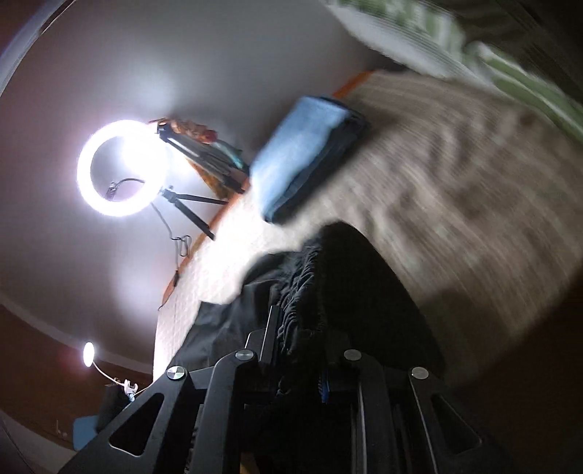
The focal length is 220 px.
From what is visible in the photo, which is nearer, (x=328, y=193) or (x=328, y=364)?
(x=328, y=364)

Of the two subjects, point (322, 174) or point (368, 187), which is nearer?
point (368, 187)

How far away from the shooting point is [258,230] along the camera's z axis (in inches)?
17.15

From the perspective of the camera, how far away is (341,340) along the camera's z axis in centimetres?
9.2

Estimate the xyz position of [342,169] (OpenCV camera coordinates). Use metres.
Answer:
(0.071, -0.120, 0.312)

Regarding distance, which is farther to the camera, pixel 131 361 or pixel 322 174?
pixel 131 361

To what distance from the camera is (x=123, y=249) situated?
0.690m

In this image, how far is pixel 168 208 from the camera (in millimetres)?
636

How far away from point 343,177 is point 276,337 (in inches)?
10.42

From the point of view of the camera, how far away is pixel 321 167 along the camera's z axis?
1.094 ft

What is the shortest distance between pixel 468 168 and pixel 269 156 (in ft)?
1.325

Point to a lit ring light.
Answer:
(122,168)

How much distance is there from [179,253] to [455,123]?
2.857ft

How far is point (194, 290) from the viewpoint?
23.01 inches

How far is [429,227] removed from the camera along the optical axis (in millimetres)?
177

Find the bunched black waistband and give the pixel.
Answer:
[299,292]

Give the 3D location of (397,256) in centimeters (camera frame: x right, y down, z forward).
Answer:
(9.5, 0.5, 19.1)

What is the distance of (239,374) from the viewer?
7.1 centimetres

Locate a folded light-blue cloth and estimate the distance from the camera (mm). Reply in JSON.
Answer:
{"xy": [306, 153], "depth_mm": 343}

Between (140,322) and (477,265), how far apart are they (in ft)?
4.625
